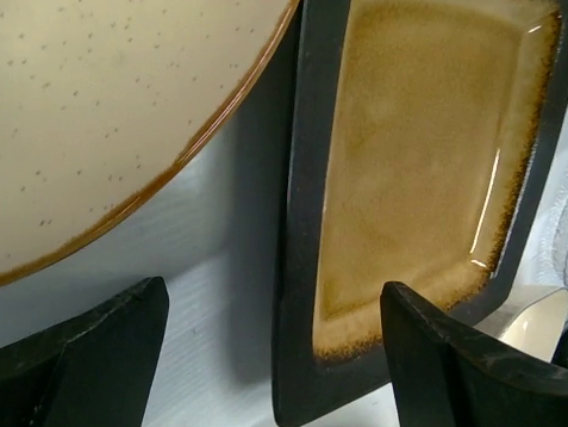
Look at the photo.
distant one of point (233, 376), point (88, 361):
point (233, 376)
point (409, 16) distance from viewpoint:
17.5cm
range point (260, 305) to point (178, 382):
4.2cm
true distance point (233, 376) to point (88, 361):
10.2cm
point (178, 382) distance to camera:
16.9cm
